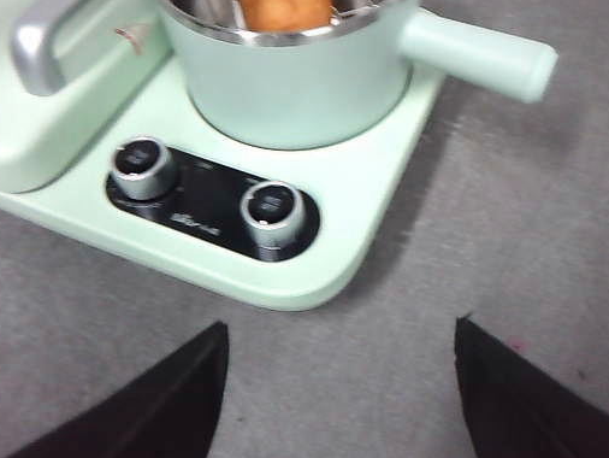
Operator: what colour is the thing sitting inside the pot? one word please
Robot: orange
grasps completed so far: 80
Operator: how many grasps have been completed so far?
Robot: 80 grasps
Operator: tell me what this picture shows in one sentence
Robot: a pale green cooking appliance with two control knobs and a pot on top, sitting on a grey surface, with dark gripper fingers at the bottom.
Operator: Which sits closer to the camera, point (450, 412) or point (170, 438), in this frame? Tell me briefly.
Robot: Closer: point (170, 438)
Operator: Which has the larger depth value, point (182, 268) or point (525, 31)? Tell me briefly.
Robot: I think point (525, 31).
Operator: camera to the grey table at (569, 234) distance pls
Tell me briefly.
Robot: Somewhere near 0.351 m.
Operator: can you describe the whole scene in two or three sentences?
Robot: a mint green appliance with a black control panel and two silver-rimmed knobs sits on a grey surface. a matching pot with a long handle rests on it with something orange inside, and part of a green piece with a silver handle shows on the left. two dark gripper fingers reach in from the bottom corners.
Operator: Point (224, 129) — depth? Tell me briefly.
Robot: 0.347 m or so.
